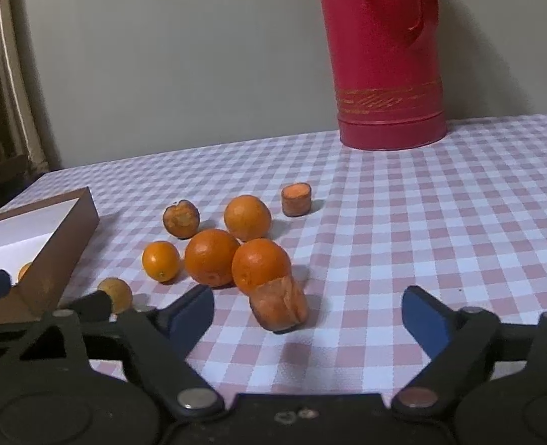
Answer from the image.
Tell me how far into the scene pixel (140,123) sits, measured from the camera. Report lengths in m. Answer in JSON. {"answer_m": 0.692}
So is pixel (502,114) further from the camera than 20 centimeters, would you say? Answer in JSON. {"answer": true}
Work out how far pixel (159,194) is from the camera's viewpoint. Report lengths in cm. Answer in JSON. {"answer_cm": 47.0}
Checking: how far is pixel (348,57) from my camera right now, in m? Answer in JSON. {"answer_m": 0.421}
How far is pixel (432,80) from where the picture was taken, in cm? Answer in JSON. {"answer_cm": 41.3}
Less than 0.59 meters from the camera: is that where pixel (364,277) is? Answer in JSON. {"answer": true}
